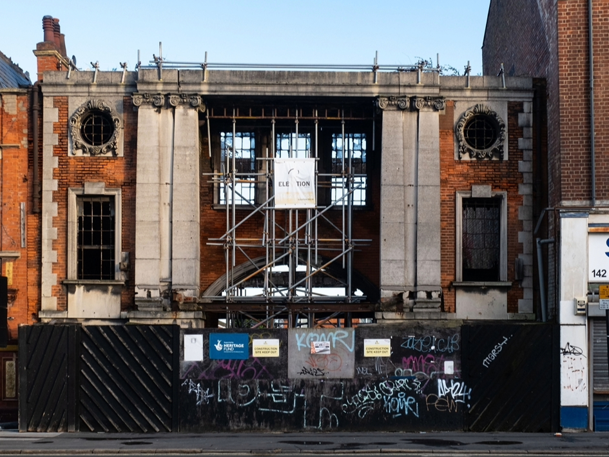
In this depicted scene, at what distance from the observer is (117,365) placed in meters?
19.7

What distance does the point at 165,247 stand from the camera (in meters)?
21.4

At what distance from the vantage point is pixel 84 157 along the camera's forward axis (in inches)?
860

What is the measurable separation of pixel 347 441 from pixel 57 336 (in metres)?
6.74

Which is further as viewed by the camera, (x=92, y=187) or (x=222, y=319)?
(x=222, y=319)

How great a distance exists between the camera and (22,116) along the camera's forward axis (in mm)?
21945

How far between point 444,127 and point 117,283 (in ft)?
28.4

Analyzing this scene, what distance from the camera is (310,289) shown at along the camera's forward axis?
71.8 ft

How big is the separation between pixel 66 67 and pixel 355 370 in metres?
12.4

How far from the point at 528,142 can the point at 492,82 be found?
5.51ft

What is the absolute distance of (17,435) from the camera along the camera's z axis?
757 inches

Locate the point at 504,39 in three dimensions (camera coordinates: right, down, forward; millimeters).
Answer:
(6073, -5741, 27705)

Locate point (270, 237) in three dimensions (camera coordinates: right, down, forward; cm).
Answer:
(-87, 23, 2302)

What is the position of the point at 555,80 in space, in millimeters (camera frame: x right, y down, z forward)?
(5799, -3421, 21045)

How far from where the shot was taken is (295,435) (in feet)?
62.9

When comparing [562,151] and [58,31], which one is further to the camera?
[58,31]

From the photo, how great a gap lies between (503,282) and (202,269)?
7486mm

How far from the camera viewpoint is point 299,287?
80.5 feet

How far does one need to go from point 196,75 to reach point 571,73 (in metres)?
8.70

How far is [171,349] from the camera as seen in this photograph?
19746 mm

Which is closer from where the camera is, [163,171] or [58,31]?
[163,171]
